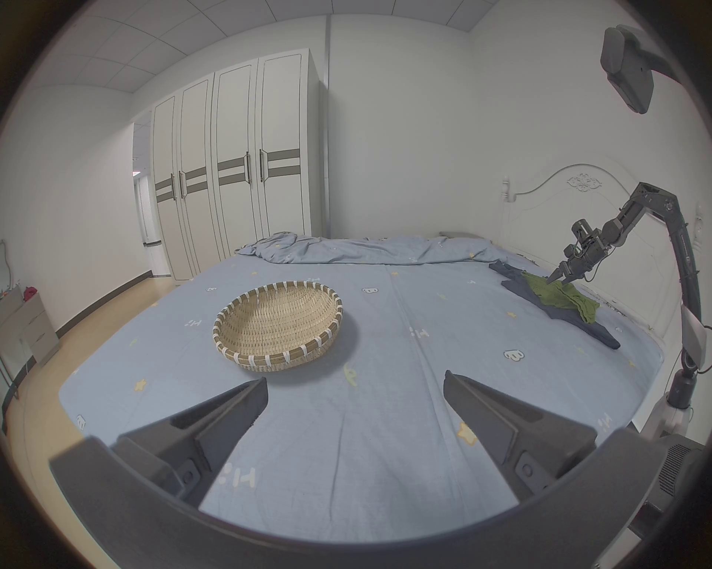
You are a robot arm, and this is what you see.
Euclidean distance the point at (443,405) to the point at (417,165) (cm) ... 197
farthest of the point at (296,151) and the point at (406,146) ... point at (406,146)
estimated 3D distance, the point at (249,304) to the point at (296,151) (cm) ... 121
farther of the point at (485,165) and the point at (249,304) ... point at (485,165)
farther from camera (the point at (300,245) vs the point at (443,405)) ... point at (300,245)
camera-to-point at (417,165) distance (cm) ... 163
